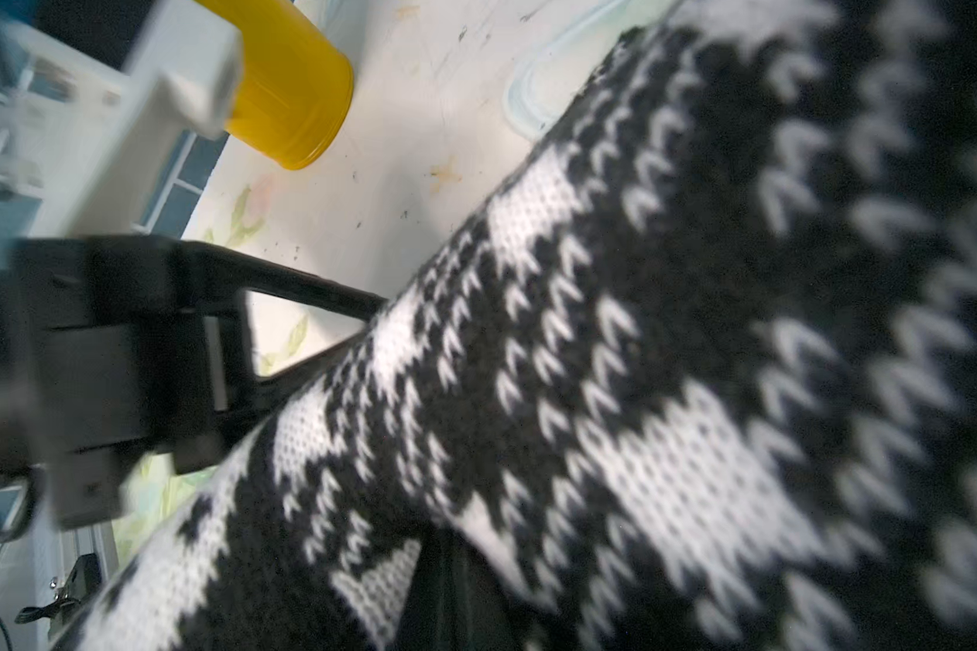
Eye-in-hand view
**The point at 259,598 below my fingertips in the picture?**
yes

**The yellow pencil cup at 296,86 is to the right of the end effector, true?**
no

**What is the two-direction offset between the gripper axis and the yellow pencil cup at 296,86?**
left 3.7 in, up 3.7 in

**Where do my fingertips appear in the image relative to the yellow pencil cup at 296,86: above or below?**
below

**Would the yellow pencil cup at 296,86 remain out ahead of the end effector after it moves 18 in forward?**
no

